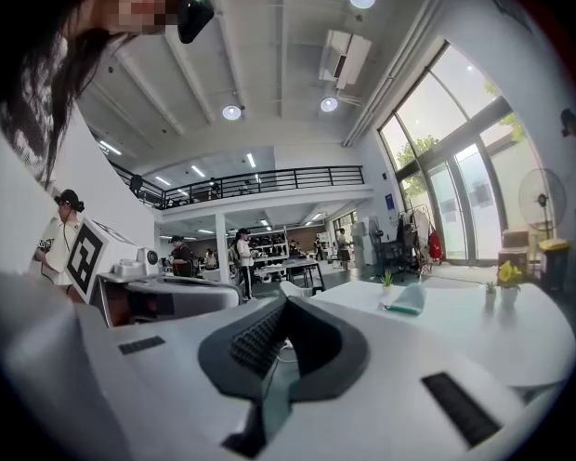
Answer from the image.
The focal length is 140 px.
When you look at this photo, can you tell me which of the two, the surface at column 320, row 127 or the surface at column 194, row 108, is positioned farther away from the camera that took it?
the surface at column 320, row 127
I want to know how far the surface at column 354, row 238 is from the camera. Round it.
roughly 4.8 m
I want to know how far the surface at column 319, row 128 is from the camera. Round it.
roughly 4.6 m
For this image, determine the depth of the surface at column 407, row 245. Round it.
roughly 2.3 m
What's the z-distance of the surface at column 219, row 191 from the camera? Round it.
roughly 4.5 m
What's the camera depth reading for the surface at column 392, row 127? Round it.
roughly 3.0 m
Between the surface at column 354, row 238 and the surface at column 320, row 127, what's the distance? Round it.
roughly 4.4 m
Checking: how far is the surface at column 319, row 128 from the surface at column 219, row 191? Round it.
roughly 4.4 m
